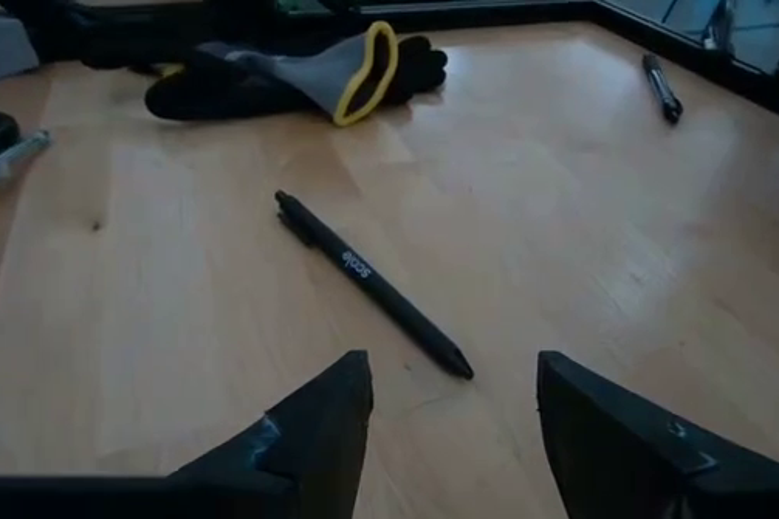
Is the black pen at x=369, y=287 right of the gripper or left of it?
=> Left, I think.
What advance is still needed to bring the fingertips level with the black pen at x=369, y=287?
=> 0.107 metres or so.
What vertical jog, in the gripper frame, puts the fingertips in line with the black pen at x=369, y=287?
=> The gripper should go 0.023 metres down.
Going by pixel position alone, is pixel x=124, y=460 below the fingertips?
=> Yes.
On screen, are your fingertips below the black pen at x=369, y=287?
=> Yes.
